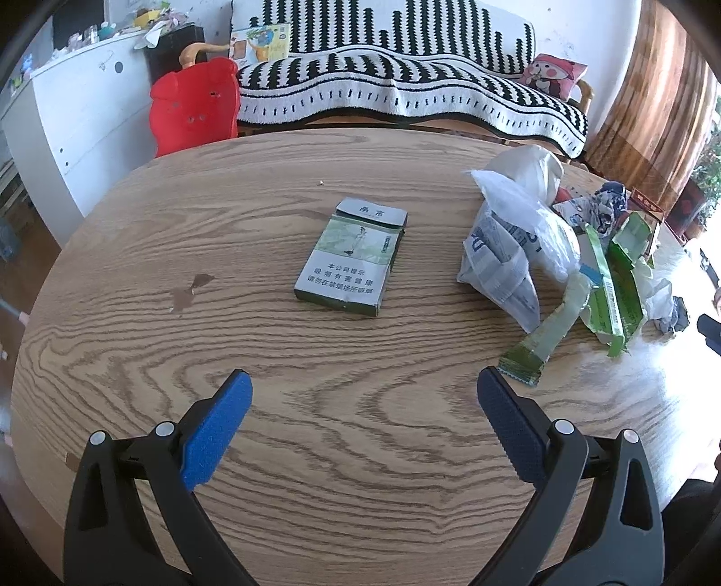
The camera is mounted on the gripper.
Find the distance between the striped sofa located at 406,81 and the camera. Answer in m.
0.678 m.
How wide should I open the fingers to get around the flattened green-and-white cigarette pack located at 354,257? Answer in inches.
2.2 in.
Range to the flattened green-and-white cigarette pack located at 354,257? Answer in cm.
18.5 cm.
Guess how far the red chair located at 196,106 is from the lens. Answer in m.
0.601 m.
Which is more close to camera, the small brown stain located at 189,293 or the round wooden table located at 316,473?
The round wooden table.
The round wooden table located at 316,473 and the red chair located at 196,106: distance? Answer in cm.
95.9 cm.
